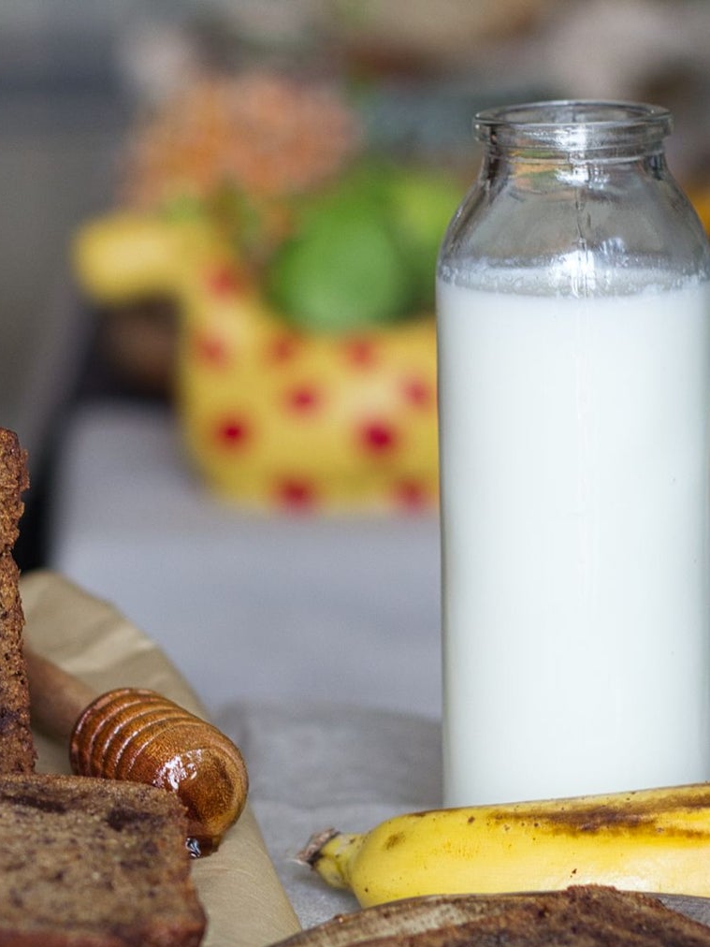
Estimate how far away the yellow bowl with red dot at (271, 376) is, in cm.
152.1
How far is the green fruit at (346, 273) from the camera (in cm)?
151.4
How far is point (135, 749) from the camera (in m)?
1.16
